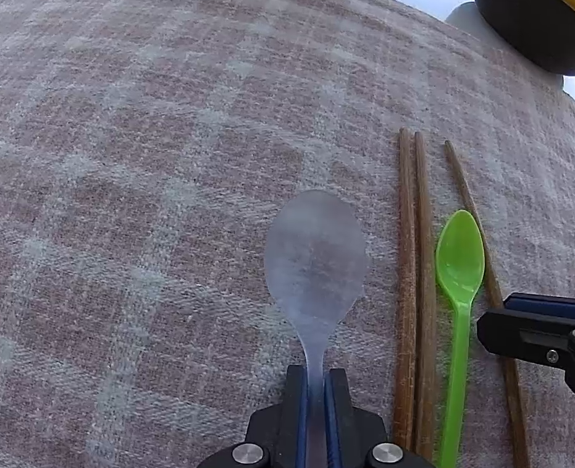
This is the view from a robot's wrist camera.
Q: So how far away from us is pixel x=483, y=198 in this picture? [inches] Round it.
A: 7 inches.
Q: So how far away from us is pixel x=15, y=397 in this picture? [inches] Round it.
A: 4 inches.
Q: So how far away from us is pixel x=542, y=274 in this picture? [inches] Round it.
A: 7 inches.
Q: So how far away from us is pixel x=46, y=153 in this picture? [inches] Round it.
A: 5 inches.
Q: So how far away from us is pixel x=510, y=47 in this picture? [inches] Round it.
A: 11 inches.
